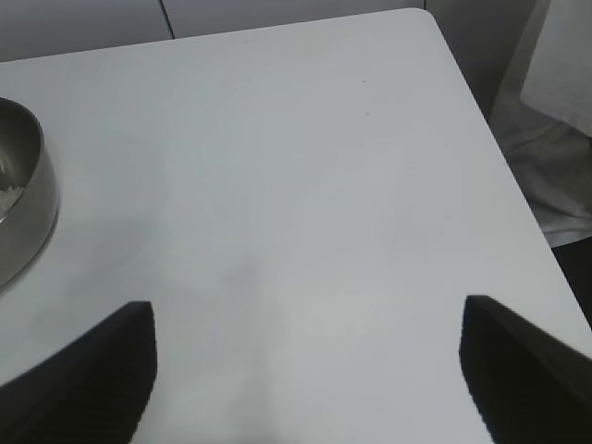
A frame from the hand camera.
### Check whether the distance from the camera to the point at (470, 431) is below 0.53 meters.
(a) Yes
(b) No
(a)

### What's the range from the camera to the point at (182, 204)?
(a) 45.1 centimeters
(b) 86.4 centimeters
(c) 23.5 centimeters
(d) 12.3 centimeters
(a)

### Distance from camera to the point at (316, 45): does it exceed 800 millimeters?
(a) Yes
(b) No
(b)

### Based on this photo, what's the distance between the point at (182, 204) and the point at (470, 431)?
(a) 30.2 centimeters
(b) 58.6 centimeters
(a)

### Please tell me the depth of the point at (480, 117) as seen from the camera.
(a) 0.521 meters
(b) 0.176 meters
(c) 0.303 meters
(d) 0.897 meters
(a)

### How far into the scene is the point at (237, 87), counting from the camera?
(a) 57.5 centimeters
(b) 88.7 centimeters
(a)

